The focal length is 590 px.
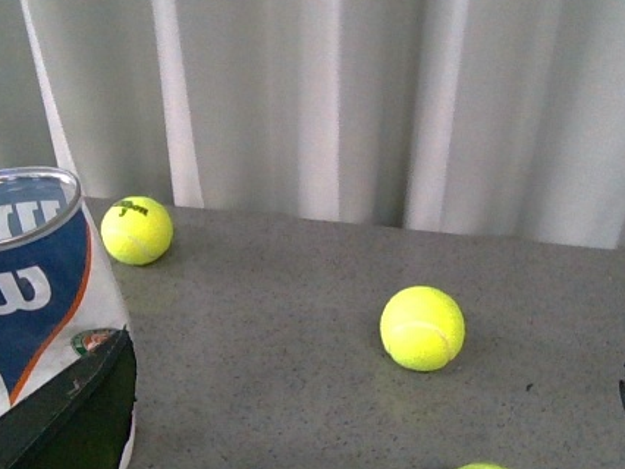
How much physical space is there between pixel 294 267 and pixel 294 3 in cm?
26.6

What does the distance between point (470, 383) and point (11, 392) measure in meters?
0.330

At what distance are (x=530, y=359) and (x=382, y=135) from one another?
283 mm

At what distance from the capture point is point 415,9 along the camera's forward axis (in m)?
0.569

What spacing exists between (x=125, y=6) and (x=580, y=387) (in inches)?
22.50

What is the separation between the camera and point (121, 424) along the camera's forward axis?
0.313ft

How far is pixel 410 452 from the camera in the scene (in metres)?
0.414

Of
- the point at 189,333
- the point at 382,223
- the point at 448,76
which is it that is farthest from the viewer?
the point at 382,223

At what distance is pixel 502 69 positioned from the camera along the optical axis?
1.871 feet

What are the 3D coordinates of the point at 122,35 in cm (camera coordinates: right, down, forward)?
(-20.8, -21.8, 63.5)

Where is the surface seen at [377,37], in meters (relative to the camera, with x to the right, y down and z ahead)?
(0.064, -0.195, 0.570)

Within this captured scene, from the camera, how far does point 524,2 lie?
53.6 centimetres

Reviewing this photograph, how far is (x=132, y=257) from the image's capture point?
58.4 cm

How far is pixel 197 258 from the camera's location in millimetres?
617

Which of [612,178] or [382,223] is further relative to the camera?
[382,223]

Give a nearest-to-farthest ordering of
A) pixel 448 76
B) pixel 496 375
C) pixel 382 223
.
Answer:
pixel 496 375
pixel 448 76
pixel 382 223

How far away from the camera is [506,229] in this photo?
2.294ft

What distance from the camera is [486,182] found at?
25.49 inches

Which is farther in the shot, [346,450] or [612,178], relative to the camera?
[612,178]

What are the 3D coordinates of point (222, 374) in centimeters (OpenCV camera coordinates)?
(-7.3, 11.3, 47.6)

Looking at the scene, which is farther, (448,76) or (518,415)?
(448,76)

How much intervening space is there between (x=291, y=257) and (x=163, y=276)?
0.432 ft

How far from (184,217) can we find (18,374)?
39.5 cm
